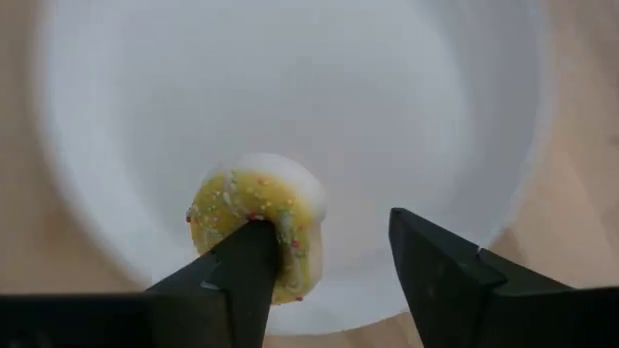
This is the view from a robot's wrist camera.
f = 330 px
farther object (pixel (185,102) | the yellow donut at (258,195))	Pixel (185,102)
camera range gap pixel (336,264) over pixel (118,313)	4.6 inches
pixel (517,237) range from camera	6.5 inches
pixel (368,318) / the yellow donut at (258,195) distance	3.2 inches
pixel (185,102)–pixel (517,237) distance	6.8 inches
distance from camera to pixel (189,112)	5.5 inches
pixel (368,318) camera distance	5.4 inches
